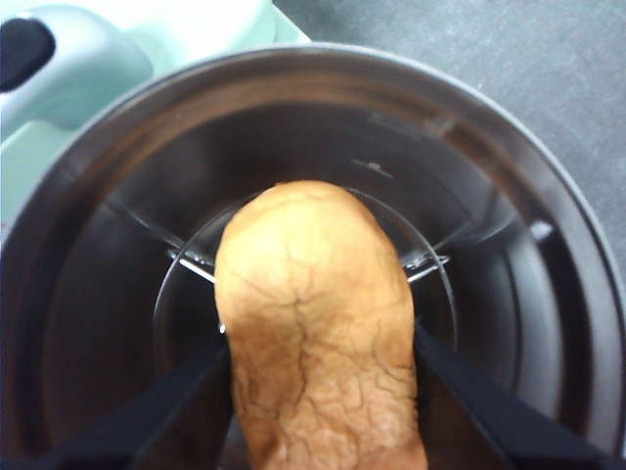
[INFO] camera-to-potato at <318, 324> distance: 10.5cm.
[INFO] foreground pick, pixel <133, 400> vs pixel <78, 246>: Pixel <133, 400>.
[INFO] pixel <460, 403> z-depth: 8.1cm.
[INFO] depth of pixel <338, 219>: 10.9cm.
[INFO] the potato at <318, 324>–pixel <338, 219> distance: 2.6cm.
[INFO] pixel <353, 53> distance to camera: 10.7cm.
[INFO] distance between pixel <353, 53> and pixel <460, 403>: 8.1cm.
